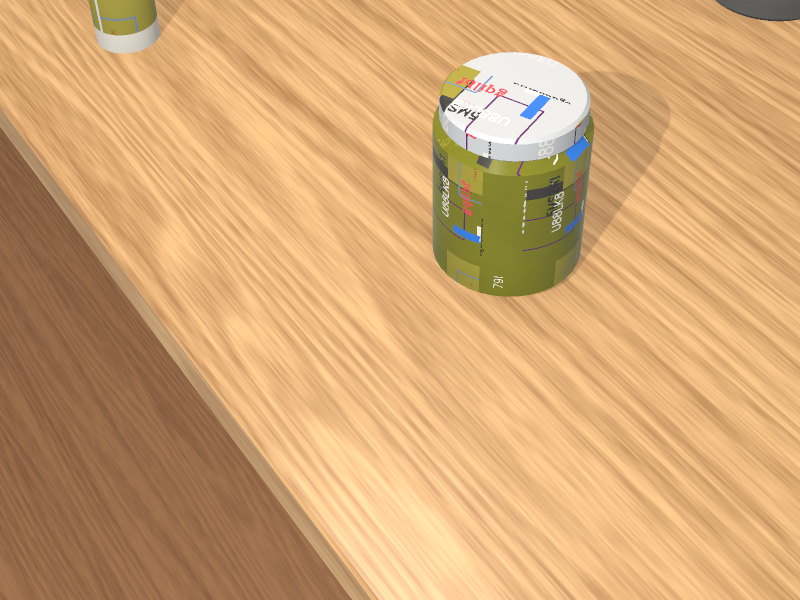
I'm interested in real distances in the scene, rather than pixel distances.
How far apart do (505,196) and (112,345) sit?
1.12 meters

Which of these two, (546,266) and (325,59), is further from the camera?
(325,59)

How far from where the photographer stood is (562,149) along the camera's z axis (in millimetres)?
680

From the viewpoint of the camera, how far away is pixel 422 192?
2.673ft

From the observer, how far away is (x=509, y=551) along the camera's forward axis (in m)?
0.63

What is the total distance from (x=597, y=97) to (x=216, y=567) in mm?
812

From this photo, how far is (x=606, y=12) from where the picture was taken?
951mm

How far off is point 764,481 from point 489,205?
0.20 metres

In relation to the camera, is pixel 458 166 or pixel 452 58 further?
pixel 452 58

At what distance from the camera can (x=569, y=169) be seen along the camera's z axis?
68.8 centimetres

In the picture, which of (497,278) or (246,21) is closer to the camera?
(497,278)

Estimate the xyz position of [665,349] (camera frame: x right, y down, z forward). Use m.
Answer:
(0.145, 0.027, 0.720)

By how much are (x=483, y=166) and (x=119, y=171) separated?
26.9 cm

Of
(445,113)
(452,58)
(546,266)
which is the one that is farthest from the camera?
(452,58)

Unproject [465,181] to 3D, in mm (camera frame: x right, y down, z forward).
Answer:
(35, -63, 693)

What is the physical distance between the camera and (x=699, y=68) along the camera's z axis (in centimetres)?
90.1

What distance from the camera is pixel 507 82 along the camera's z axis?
2.302 ft

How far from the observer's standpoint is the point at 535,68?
0.71 m

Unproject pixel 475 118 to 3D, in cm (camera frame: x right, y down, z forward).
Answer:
(3.9, -9.4, 68.0)

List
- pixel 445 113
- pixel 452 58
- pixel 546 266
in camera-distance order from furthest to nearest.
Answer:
1. pixel 452 58
2. pixel 546 266
3. pixel 445 113

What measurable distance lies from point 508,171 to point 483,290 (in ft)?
0.29

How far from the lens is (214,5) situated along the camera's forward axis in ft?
3.17

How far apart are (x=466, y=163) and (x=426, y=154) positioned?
6.23 inches
